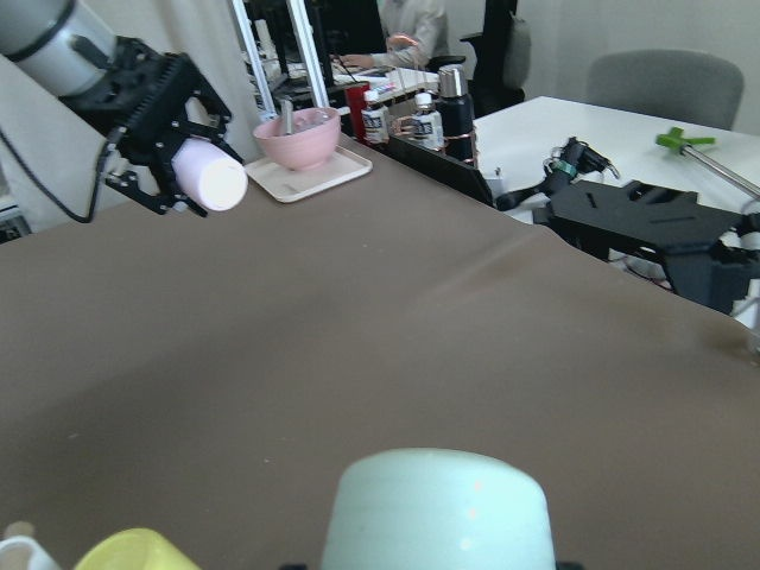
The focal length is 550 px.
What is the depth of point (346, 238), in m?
0.906
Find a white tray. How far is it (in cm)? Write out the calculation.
Location: (286, 184)
Edges: (258, 183), (372, 165)
Size in the image = √((372 − 258)² + (183 − 165)²) = 115 px
Physical size ≈ 24.2 cm
Distance from the camera = focal length × physical size / size in the image = 550 × 24.2 / 115 = 115.7 cm
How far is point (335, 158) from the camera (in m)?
1.200
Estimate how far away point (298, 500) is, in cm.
48.0
